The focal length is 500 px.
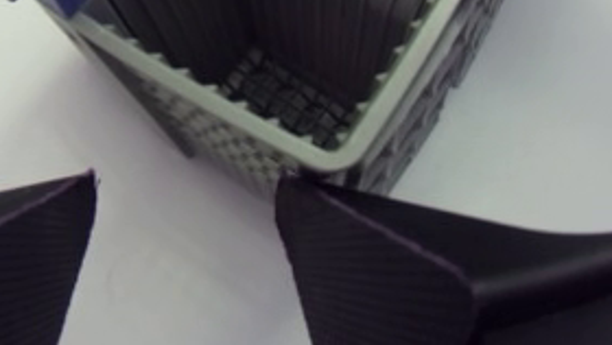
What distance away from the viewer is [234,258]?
0.198 meters

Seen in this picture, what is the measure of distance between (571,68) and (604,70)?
2.1 centimetres

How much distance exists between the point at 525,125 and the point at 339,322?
6.40 inches

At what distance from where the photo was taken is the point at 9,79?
0.718ft

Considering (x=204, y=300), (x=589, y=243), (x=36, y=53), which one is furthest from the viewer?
(x=36, y=53)

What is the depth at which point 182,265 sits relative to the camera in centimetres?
19.7

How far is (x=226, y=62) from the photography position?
0.642 feet

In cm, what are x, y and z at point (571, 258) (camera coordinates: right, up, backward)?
(3.0, -1.1, -4.9)

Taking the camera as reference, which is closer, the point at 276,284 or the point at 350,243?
the point at 350,243

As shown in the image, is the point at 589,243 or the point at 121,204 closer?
the point at 589,243

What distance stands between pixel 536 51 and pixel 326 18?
120 mm

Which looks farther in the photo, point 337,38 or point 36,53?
point 36,53

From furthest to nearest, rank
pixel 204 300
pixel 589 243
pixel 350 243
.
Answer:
pixel 204 300 > pixel 350 243 > pixel 589 243

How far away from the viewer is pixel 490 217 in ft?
0.656

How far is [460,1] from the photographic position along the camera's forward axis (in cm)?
10.6

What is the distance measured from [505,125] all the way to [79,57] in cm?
20.5

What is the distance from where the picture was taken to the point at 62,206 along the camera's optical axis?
8.1 centimetres

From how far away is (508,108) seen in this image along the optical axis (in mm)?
211

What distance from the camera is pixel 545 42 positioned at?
0.218 meters

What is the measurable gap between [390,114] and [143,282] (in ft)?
0.461

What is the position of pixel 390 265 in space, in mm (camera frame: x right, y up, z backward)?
(11, -12, -64)

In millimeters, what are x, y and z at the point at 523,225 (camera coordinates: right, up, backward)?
(94, -27, -199)

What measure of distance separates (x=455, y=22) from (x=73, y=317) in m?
0.183
